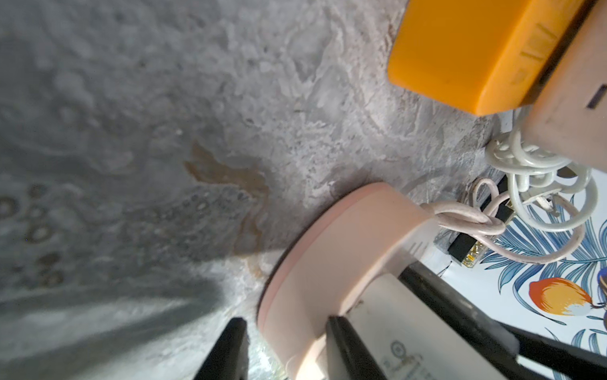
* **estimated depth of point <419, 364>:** 0.09 metres
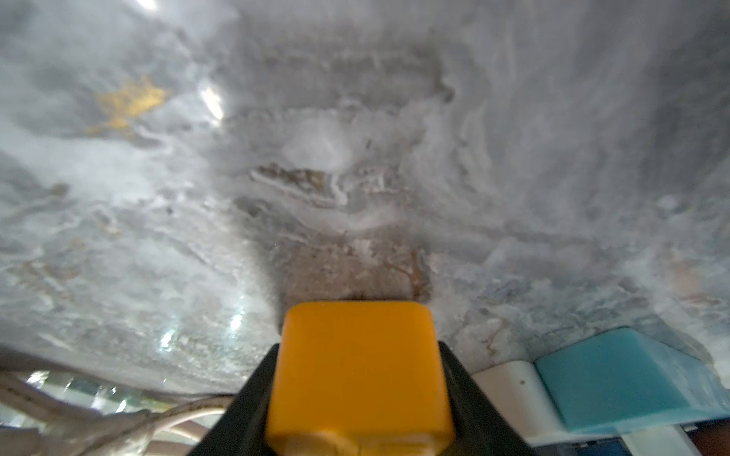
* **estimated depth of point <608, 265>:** 0.08 metres
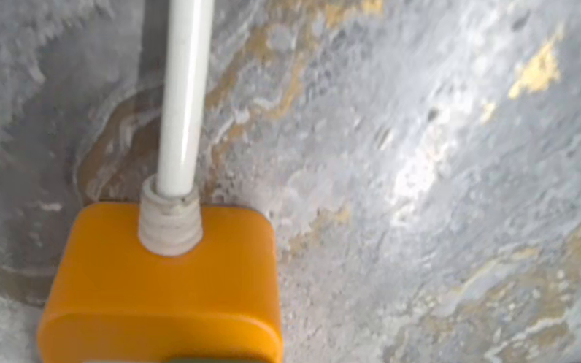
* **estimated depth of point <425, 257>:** 0.13 metres
